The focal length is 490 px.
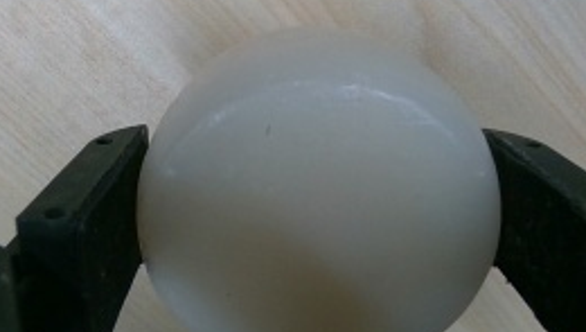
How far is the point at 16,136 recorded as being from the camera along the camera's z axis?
0.139 meters

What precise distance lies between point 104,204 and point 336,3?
84mm

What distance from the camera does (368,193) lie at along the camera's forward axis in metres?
0.075

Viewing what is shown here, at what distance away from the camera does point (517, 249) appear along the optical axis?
8.7cm

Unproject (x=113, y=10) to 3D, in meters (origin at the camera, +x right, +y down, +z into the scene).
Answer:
(-0.048, -0.042, 0.126)

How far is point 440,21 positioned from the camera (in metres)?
0.131

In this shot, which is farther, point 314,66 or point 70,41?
point 70,41

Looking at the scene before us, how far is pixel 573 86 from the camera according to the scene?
5.49 inches

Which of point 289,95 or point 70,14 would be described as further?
point 70,14

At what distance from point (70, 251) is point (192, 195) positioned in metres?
0.019

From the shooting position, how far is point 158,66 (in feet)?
0.435

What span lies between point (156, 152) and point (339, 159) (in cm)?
2.9

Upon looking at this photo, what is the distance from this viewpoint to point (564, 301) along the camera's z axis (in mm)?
76

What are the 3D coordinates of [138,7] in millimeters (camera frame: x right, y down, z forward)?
(-41, -42, 126)

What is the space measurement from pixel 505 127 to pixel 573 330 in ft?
0.261

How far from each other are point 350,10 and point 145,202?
0.079 meters

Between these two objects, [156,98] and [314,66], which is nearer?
[314,66]

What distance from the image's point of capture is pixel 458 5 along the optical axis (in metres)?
0.130

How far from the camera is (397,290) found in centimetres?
8.1

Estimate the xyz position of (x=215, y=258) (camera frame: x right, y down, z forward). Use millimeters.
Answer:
(-13, 15, 79)

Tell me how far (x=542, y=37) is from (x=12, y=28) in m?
0.144
